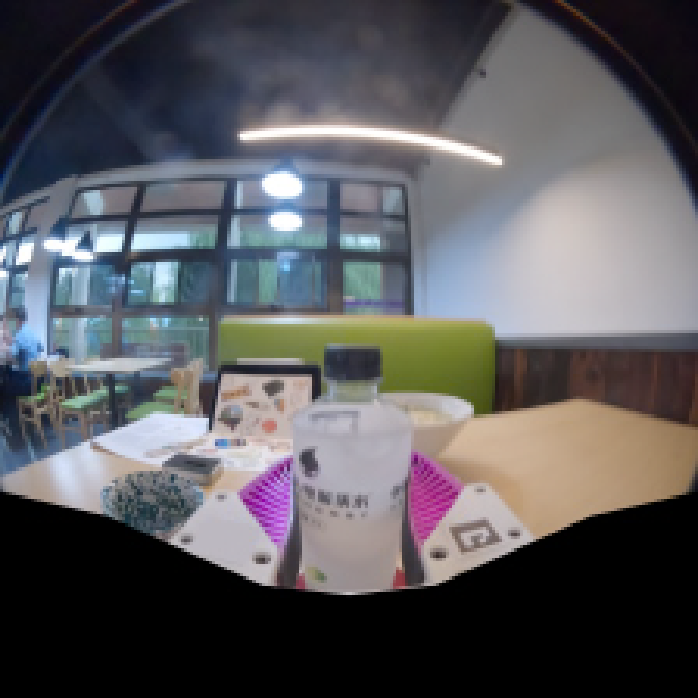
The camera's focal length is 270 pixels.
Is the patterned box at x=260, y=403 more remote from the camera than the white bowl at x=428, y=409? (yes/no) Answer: Yes
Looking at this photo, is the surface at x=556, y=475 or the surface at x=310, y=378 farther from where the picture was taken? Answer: The surface at x=310, y=378.
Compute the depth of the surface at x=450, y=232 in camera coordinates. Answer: The depth is 239.5 cm.
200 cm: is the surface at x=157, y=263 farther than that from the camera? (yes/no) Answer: Yes
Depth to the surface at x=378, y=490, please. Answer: 9.6 cm.
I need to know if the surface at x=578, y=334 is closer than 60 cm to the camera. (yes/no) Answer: No
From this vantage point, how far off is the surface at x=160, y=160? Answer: Approximately 210.0 cm.
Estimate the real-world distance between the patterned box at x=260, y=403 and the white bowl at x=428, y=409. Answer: Close to 38.2 cm.
